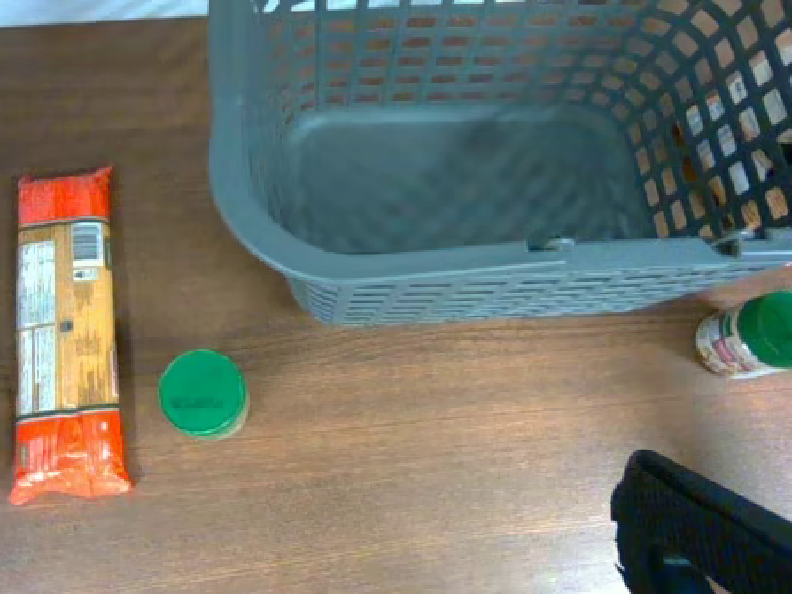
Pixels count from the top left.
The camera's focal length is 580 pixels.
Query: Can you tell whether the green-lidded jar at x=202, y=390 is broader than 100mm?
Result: No.
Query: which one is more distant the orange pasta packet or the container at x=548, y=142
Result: Ranking the orange pasta packet and the container at x=548, y=142 by depth, the farther comes out as the container.
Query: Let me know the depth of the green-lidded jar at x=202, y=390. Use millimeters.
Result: The green-lidded jar at x=202, y=390 lies at roughly 446mm from the camera.
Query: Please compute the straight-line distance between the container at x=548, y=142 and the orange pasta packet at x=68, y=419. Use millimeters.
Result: A straight line from the container at x=548, y=142 to the orange pasta packet at x=68, y=419 would be 534mm long.
